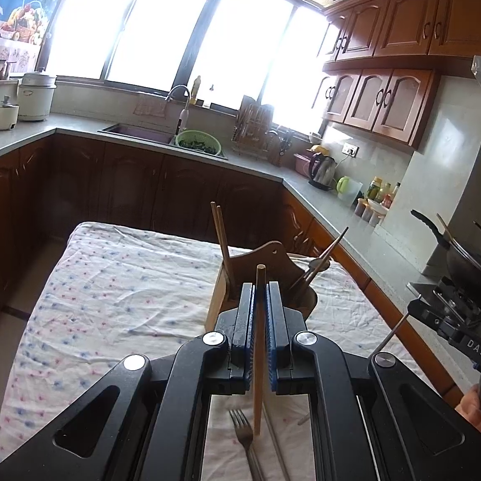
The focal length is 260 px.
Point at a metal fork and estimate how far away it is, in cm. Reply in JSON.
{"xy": [243, 430], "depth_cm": 25.9}
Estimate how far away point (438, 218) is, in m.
0.787
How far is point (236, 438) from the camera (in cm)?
24.6
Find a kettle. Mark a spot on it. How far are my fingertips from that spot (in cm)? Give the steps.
Where the fingertips would meet: pixel (256, 291), depth ≈ 13.1 cm
Kettle: pixel (321, 166), depth ≈ 163.6 cm
Forward = object depth − fingertip depth = 163.6 − 13.1 = 150.5 cm
Right of the fingertips ≈ 42.8 cm
Down from the fingertips ≈ -42.0 cm
Straight-line distance = √(forward² + right² + down²) = √(150.5² + 42.8² + (-42.0)²) = 162.0 cm
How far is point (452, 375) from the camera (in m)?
0.400
